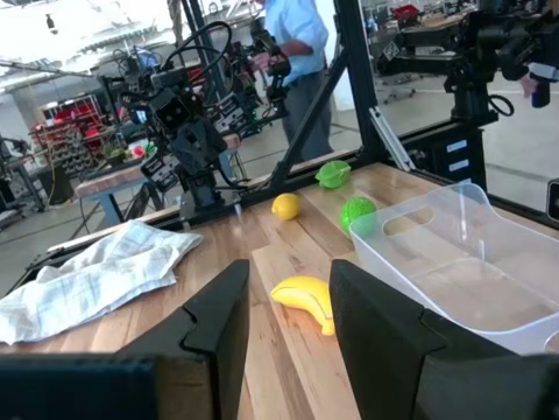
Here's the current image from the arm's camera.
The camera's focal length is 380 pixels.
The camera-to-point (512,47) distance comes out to 0.59 metres.
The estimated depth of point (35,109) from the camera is 3.83 metres.
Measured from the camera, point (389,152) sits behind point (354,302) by 0.60 metres.
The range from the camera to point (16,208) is 3.92 metres.
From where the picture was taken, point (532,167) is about 2.31 metres away.
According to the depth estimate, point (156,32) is 3.68 metres from the camera.
